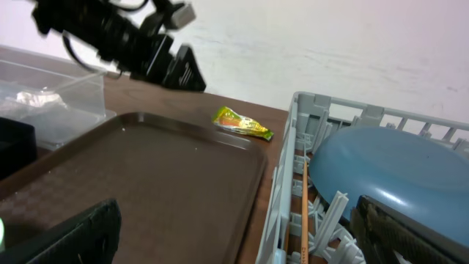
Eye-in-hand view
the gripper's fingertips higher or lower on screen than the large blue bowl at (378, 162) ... lower
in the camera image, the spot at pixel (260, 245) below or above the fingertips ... below
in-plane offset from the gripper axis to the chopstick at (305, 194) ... 4 in to the right, 5 in down
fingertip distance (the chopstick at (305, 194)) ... 10 in
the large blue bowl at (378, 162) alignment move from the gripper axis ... 6 in to the right, 3 in down
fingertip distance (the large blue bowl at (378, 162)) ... 9 in
